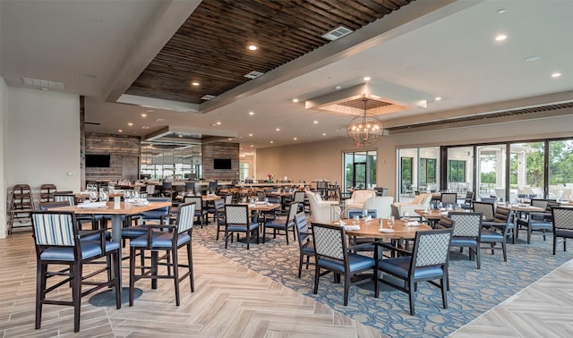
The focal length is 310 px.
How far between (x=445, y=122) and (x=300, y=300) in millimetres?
10358

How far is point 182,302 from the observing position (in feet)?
11.6

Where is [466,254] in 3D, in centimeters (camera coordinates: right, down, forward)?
(336, 159, 574)

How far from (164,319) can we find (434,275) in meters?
2.90

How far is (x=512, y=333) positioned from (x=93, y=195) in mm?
5351

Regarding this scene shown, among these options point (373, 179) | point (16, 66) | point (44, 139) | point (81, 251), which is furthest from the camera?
point (373, 179)

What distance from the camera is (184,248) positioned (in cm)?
596

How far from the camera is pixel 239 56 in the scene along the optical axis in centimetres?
545

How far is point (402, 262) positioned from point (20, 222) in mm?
8863

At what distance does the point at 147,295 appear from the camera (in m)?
3.74

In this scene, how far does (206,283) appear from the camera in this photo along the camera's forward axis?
4152 mm

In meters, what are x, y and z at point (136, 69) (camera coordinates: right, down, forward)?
(-2.71, -1.80, 5.56)

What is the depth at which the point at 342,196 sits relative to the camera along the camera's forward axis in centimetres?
1447

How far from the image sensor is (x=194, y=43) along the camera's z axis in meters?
4.91

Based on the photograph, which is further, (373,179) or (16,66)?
(373,179)

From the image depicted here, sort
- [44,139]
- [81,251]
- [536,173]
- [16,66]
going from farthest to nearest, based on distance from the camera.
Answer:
[536,173]
[44,139]
[16,66]
[81,251]

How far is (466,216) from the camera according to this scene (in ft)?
16.1

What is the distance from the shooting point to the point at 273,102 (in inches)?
329

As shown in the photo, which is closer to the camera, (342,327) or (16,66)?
(342,327)

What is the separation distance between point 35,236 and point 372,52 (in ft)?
16.4

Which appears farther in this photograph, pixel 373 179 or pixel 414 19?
pixel 373 179

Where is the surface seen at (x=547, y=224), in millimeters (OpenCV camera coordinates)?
(5458, 1170, 6441)

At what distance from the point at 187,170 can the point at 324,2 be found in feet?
51.8
